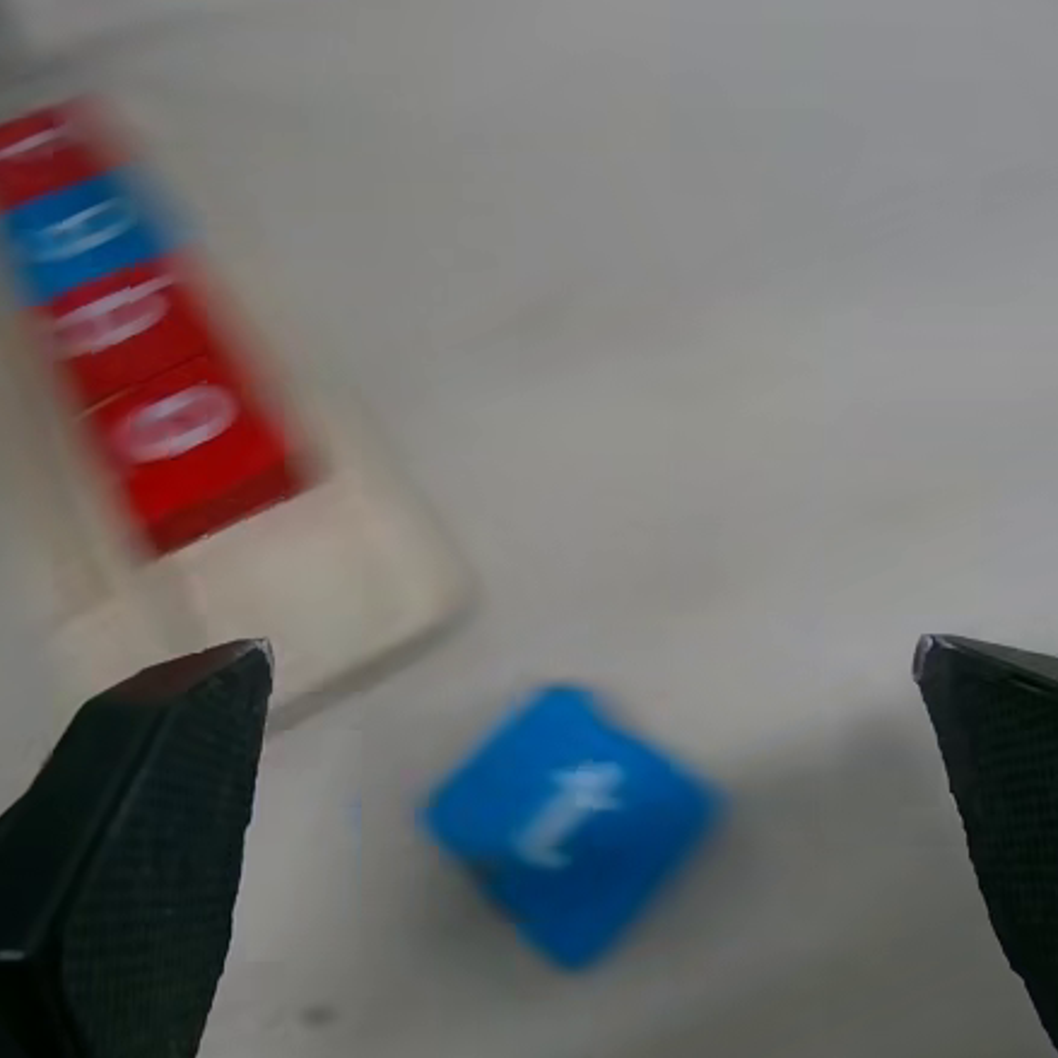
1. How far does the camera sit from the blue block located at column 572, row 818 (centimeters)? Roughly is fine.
13 centimeters
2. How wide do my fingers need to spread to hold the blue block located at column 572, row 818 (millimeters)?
31 millimeters
